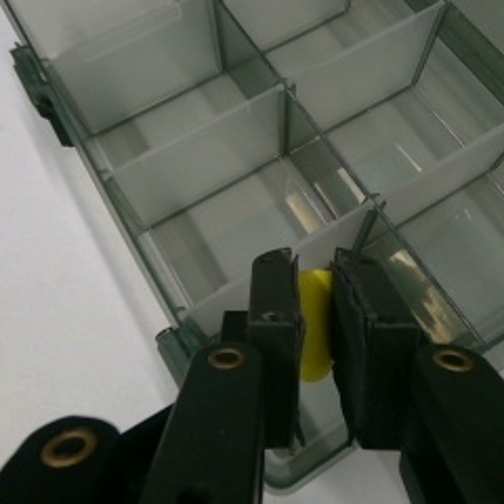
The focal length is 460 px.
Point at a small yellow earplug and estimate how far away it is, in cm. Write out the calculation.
Location: (316, 322)
Edge pixels: (315, 269), (315, 381)
Apparent span = 381 - 269 = 112 px
True span ≈ 2.2 cm
Distance = focal length · true span / apparent span = 460 · 2.2 / 112 = 9.0 cm
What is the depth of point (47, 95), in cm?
15.8
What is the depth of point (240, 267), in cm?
16.7
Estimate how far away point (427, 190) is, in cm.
14.9
